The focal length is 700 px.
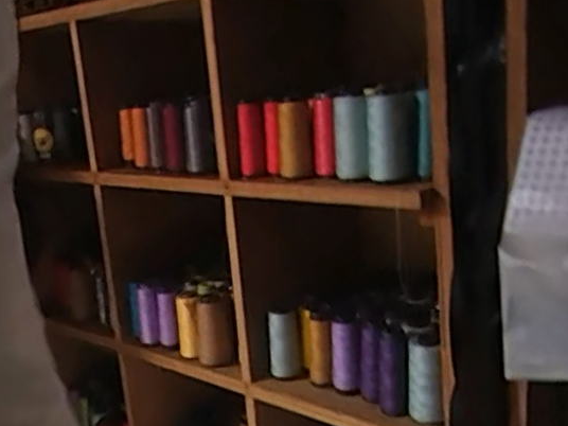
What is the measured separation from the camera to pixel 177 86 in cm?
106.7

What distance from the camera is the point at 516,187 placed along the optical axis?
2.288 ft

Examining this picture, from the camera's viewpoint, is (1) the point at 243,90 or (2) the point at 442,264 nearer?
(2) the point at 442,264

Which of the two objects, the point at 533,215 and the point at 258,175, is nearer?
the point at 533,215

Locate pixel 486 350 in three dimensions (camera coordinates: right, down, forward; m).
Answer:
(0.230, 0.156, 0.791)

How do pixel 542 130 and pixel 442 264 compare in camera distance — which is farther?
pixel 442 264

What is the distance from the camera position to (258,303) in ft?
3.82

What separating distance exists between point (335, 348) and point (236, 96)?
39.0 centimetres

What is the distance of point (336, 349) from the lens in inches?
39.98

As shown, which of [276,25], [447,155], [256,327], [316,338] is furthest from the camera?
[256,327]

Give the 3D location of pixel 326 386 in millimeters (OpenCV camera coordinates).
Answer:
(64, 257, 1032)

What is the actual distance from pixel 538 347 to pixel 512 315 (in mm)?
39

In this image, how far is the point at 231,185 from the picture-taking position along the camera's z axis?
1.01 meters

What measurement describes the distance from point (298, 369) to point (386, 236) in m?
0.28

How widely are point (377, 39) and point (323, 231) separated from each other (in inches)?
13.75

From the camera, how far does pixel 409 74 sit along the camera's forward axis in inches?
32.52

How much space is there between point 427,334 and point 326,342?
17.9 cm

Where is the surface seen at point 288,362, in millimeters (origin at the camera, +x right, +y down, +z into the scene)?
(7, 231, 1070)

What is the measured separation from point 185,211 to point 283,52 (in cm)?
44.7

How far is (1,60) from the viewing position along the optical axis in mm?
241

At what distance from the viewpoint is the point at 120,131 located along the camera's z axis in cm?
121.4

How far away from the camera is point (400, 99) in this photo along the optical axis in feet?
2.70

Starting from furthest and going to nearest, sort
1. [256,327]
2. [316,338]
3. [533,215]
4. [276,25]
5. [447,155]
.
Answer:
1. [256,327]
2. [316,338]
3. [276,25]
4. [447,155]
5. [533,215]
